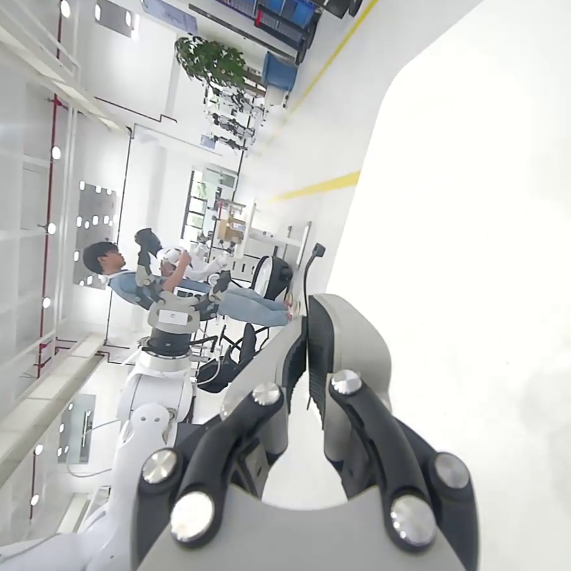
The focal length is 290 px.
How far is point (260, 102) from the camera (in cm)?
523.2
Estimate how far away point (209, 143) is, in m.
6.260
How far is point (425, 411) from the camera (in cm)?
28.6
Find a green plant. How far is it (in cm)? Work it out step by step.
Location: (207, 60)
Endpoints: (176, 52), (246, 73)
Span in the image = sqrt((246 - 176)^2 + (73 - 52)^2) = 73 px
Physical span ≈ 105.4 cm
Distance from the camera = focal length * physical span / span in the image = 290 * 105.4 / 73 = 418.7 cm
